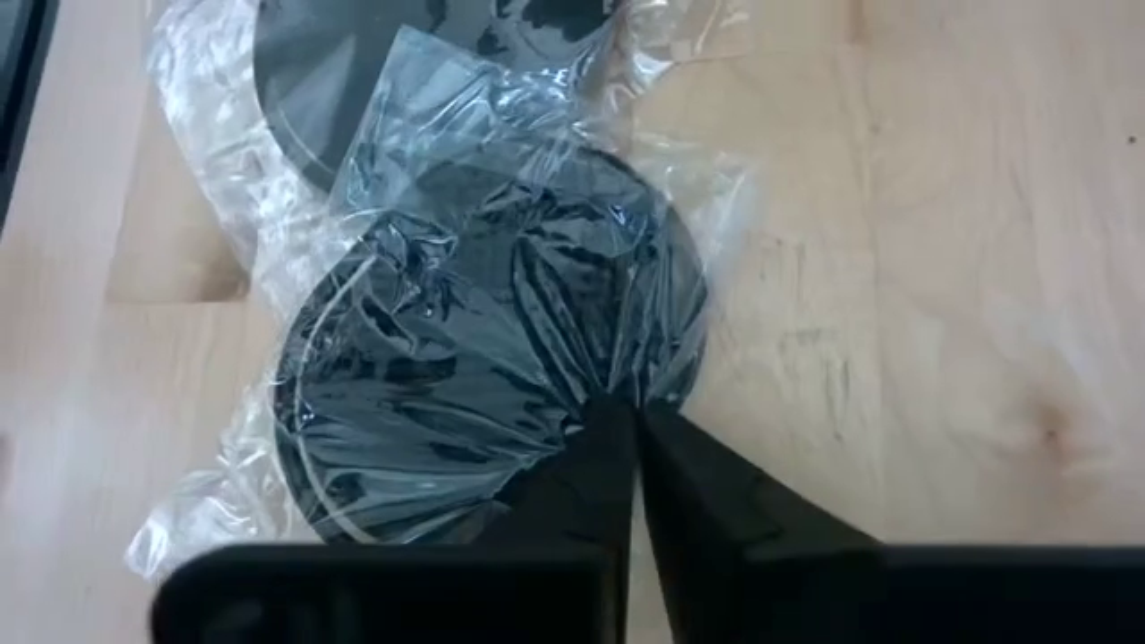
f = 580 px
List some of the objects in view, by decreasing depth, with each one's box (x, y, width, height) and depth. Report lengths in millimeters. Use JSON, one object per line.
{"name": "clear plastic bag", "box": [148, 0, 600, 284], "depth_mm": 113}
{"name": "black disc in plastic", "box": [254, 0, 360, 191], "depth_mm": 112}
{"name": "clear plastic bag", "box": [127, 30, 628, 548], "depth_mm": 101}
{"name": "black disc in plastic", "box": [274, 148, 434, 396], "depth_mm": 100}

